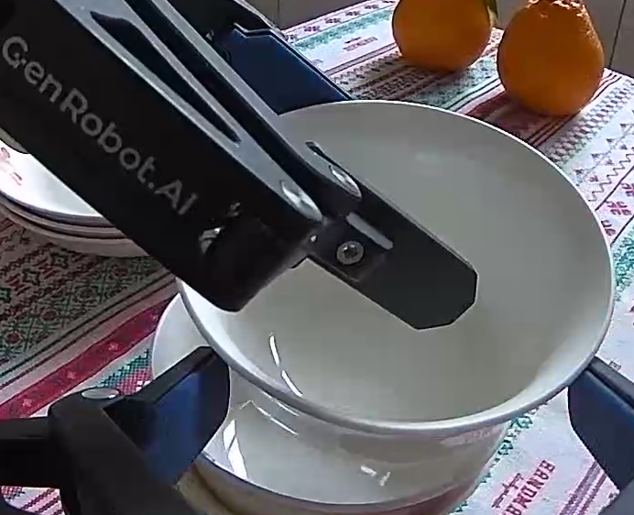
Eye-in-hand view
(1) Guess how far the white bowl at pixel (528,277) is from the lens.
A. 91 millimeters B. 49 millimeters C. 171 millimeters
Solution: C.
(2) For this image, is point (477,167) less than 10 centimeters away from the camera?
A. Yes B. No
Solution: B.
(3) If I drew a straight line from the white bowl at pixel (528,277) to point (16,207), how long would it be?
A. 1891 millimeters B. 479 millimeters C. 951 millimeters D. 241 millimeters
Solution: D.
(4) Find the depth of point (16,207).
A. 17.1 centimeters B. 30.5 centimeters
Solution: B.
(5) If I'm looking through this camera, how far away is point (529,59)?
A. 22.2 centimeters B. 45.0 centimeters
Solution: B.
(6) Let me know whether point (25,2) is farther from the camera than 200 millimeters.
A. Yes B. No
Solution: B.
